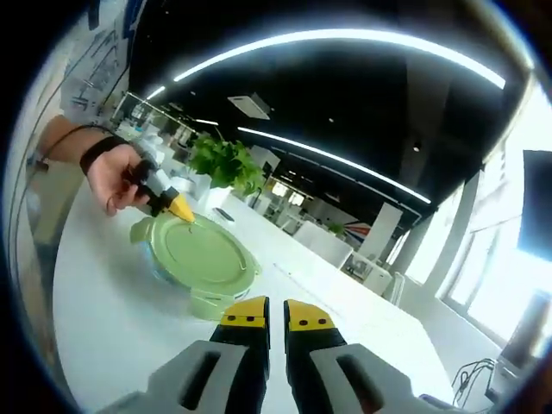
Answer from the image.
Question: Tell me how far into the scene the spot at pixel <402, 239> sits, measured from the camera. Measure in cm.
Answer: 491

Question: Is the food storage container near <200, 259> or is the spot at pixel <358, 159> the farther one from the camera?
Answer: spot at pixel <358, 159>

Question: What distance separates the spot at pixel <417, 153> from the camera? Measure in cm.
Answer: 229

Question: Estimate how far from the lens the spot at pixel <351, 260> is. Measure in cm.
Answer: 414

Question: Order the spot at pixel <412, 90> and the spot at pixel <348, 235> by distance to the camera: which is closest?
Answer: spot at pixel <412, 90>

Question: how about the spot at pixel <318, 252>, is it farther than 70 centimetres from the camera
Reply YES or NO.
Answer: YES

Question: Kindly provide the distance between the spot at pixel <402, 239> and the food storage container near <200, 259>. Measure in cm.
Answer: 612

